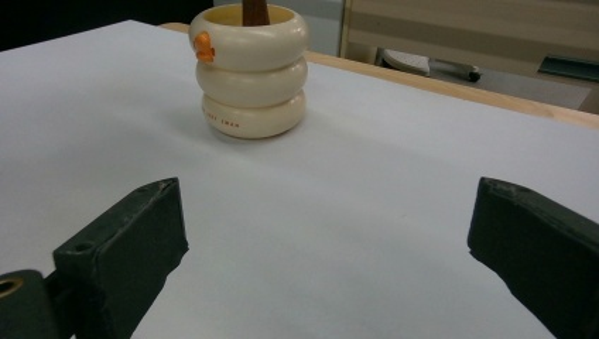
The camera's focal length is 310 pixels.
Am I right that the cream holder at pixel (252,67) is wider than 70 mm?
yes
